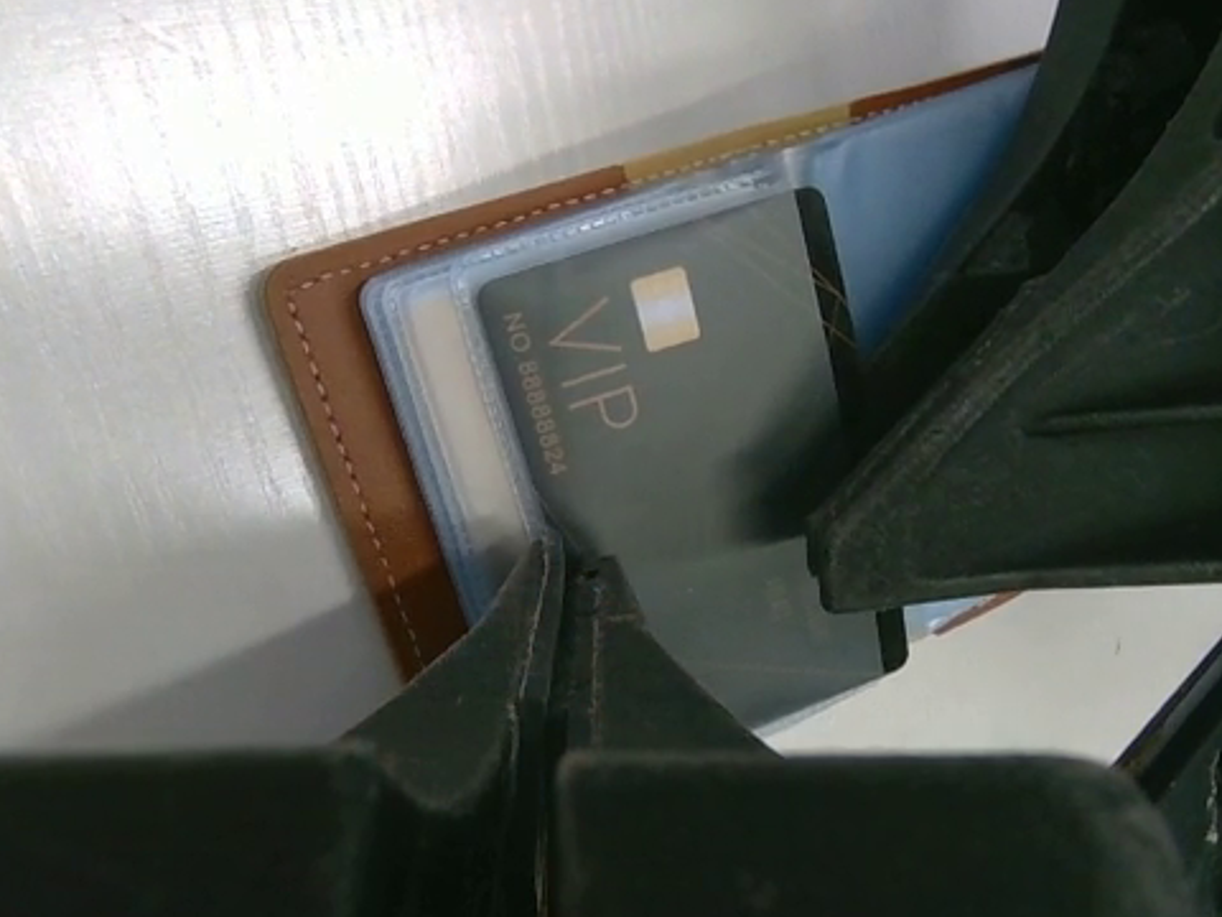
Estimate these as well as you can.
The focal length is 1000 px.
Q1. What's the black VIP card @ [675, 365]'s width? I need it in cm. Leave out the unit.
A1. 4.7

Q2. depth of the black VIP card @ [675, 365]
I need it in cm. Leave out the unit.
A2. 14.5

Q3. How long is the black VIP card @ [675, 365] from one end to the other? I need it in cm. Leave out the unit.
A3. 7.9

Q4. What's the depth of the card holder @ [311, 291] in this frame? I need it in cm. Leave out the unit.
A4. 13.4

